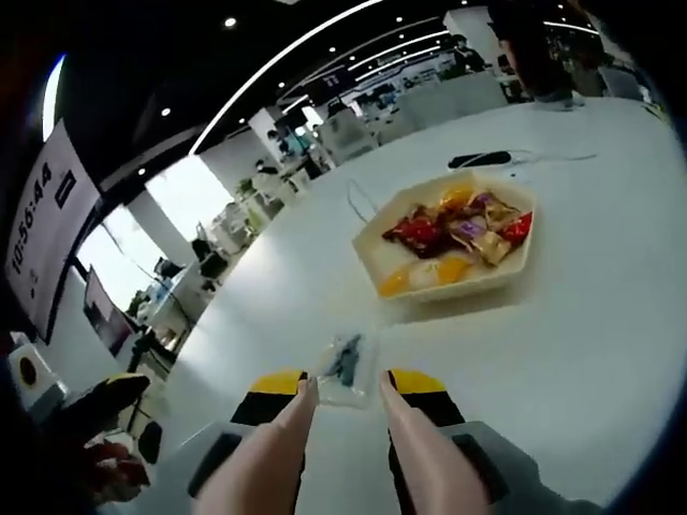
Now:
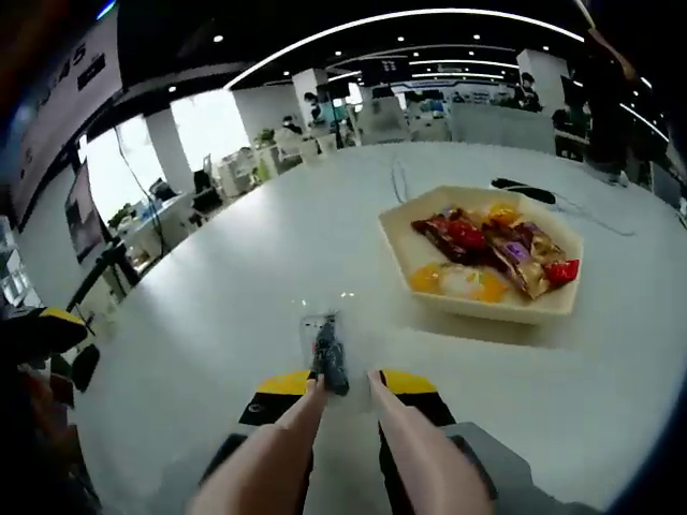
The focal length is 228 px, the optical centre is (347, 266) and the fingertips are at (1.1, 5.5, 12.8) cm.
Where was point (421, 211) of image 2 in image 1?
[387, 222]
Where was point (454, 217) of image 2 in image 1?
[415, 216]
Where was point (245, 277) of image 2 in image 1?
[265, 325]
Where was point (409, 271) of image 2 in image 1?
[381, 280]
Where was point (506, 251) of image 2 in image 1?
[460, 232]
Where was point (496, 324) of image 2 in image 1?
[468, 298]
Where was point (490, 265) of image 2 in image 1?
[453, 248]
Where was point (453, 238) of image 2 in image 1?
[414, 238]
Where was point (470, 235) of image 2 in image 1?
[425, 231]
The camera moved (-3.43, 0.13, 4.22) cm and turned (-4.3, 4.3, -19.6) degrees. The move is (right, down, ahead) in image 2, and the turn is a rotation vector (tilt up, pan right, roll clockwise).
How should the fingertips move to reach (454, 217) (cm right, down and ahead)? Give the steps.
Match in image 1: (415, 216)
Lens distortion: too large to triangulate
Depth by eye ≈ 23.5 cm
Right of the camera ≈ 12.1 cm
Down from the camera ≈ -5.6 cm
Offset = (right, down, depth) - fingertips = (12.1, -5.6, 23.5) - (1.1, 5.5, 12.8) = (11.0, -11.1, 10.7) cm
Would closing now pinch that exact spot? no
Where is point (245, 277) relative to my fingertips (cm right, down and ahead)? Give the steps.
Match in image 1: (265, 325)
Lens distortion: too large to triangulate
Depth by eye ≈ 25.6 cm
Right of the camera ≈ -12.4 cm
Down from the camera ≈ 1.3 cm
Offset = (right, down, depth) - fingertips = (-12.4, 1.3, 25.6) - (1.1, 5.5, 12.8) = (-13.5, -4.2, 12.8) cm
Would closing now pinch that exact spot? no
